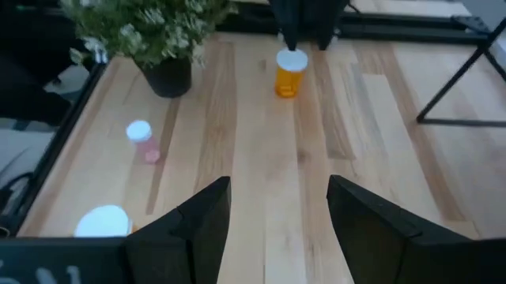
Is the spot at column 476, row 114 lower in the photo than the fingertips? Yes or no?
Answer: No.
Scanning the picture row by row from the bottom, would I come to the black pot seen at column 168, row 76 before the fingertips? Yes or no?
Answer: No.
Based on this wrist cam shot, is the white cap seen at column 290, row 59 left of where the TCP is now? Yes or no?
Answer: No.
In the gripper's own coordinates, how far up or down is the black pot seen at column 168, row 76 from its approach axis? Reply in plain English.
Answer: 1.8 cm up in the wrist view.
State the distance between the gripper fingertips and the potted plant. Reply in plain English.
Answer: 25.4 cm away.
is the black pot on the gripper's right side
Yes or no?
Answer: No.
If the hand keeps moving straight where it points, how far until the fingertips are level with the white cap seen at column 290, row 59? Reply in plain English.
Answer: 30.0 cm or so.
